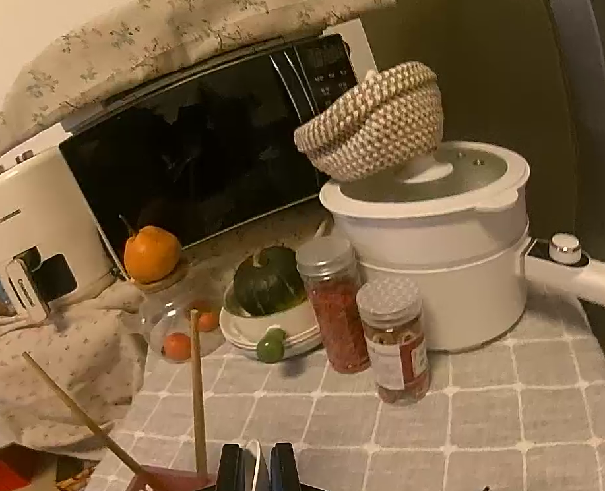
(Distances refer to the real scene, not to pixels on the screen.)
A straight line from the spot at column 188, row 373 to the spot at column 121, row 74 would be 43 cm long.
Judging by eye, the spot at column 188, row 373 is 52 cm from the camera.
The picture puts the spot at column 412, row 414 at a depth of 36 cm.
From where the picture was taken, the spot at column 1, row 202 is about 55 cm away.
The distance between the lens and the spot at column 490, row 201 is 33 cm.
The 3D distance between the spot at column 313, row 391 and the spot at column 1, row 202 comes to 59 cm.
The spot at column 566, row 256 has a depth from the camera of 33 cm.
